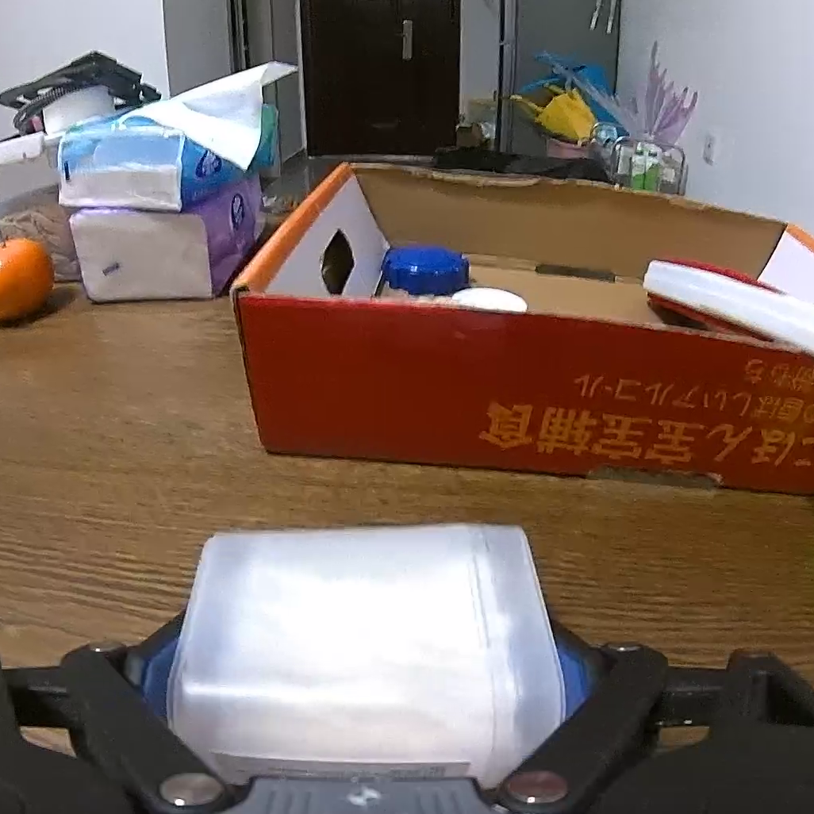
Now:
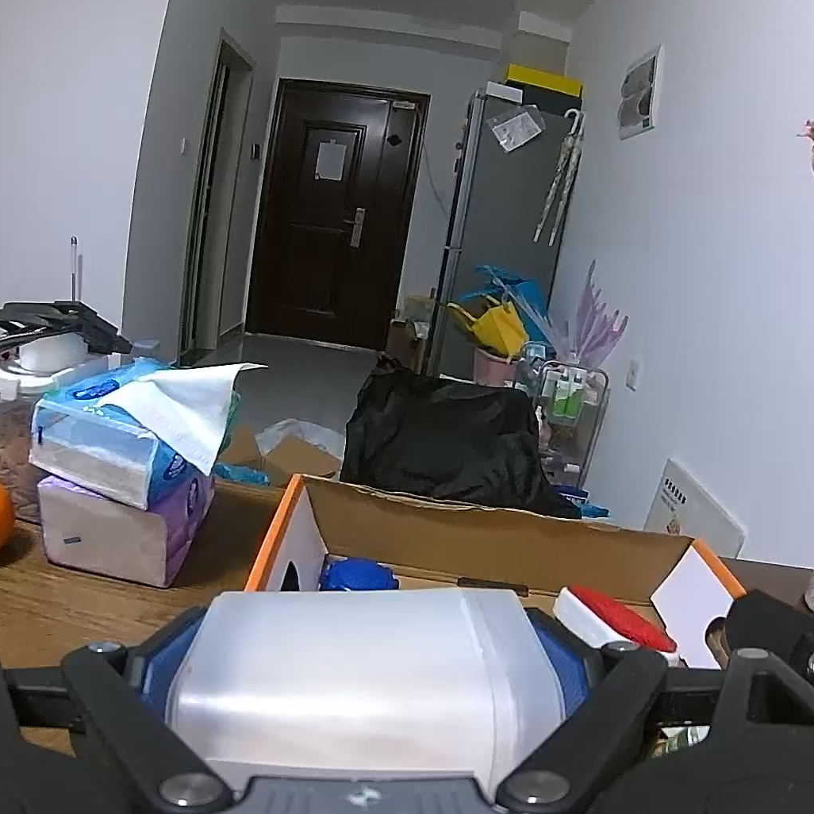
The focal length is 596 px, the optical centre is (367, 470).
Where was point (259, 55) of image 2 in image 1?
out of view
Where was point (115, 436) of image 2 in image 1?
[141, 144]
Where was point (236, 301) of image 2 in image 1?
[294, 128]
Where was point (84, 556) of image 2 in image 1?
[125, 283]
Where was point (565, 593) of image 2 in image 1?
[654, 264]
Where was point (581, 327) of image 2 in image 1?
[651, 107]
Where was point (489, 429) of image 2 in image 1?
hidden
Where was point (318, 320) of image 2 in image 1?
[381, 134]
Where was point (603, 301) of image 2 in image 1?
[670, 80]
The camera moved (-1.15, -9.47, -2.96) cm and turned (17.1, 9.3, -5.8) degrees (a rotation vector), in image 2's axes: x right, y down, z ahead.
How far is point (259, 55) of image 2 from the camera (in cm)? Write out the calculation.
In image 1: out of view, so can't triangulate
Estimated depth ≈ 339.1 cm
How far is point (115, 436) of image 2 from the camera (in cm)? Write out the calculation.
In image 1: (141, 144)
Lens distortion: too large to triangulate
Estimated depth ≈ 34.5 cm
